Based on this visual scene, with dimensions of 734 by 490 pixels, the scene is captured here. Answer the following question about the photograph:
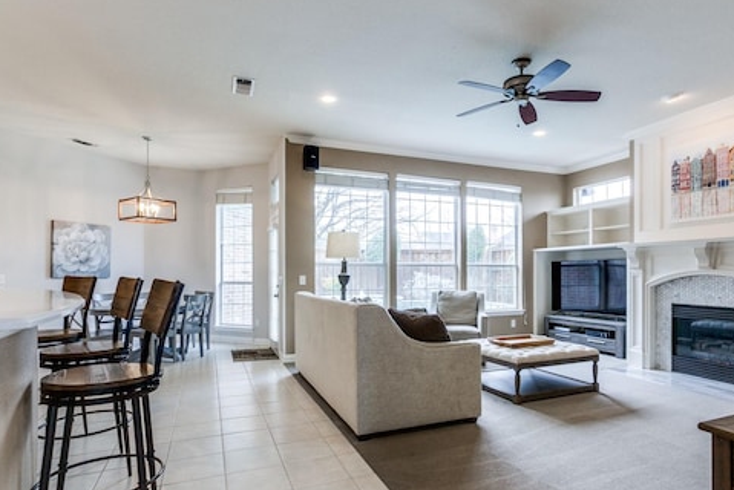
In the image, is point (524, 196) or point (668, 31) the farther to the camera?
point (524, 196)

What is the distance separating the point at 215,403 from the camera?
397 centimetres

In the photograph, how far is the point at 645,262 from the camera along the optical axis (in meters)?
5.17

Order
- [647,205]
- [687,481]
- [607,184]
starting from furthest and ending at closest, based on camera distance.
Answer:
[607,184] → [647,205] → [687,481]

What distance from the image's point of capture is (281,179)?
582 cm

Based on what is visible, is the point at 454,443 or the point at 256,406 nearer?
the point at 454,443

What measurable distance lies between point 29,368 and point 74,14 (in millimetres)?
2359

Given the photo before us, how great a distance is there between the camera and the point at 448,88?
4125 millimetres

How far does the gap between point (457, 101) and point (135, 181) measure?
5441 millimetres

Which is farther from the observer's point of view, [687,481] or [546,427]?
[546,427]

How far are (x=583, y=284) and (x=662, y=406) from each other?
313 cm

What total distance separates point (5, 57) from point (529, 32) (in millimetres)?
4025

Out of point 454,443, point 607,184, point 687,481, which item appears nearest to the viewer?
point 687,481

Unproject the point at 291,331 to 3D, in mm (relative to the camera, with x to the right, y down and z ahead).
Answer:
(-947, 1126, 5671)

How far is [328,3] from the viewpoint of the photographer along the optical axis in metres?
2.91

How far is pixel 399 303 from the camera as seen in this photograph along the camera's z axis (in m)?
6.20

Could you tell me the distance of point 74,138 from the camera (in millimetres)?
6048

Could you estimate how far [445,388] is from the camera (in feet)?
10.7

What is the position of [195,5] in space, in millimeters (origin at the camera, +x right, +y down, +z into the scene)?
(-1079, -1519, 2979)

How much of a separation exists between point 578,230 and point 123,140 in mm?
6598

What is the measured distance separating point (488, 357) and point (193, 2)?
142 inches

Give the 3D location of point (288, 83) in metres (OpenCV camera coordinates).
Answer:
(-0.69, -1.46, 4.13)

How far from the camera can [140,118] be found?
5.12 m
